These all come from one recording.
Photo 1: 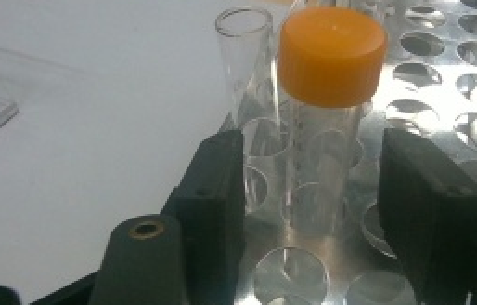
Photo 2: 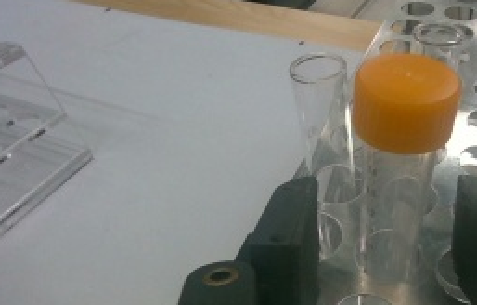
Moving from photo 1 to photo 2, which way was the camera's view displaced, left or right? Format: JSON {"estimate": "left"}
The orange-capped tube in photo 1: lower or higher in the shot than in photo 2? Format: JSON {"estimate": "higher"}
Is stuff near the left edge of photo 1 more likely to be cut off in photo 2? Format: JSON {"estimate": "no"}
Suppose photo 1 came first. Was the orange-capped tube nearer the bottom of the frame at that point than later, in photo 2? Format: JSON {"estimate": "no"}
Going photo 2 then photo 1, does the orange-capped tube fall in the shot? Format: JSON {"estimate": "no"}
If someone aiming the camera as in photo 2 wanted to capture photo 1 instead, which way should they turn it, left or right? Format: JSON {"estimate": "right"}
